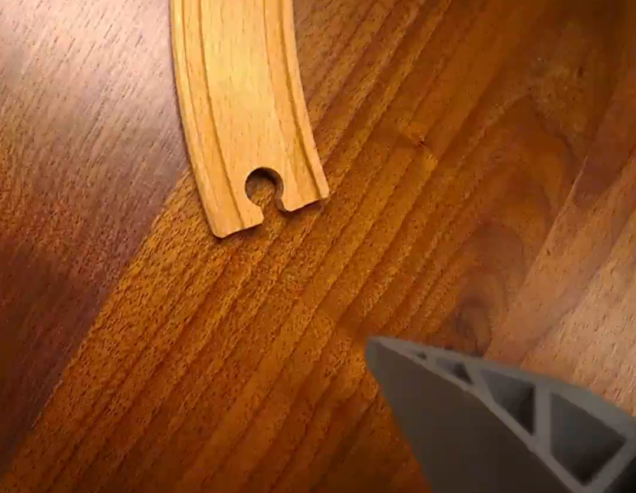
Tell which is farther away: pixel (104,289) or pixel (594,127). pixel (594,127)
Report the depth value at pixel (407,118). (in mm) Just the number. 208
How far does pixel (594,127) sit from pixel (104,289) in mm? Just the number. 190
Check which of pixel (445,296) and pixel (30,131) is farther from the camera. pixel (445,296)
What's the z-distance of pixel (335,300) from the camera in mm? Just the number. 205
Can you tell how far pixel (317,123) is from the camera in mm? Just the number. 199
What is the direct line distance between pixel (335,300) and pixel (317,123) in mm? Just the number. 61
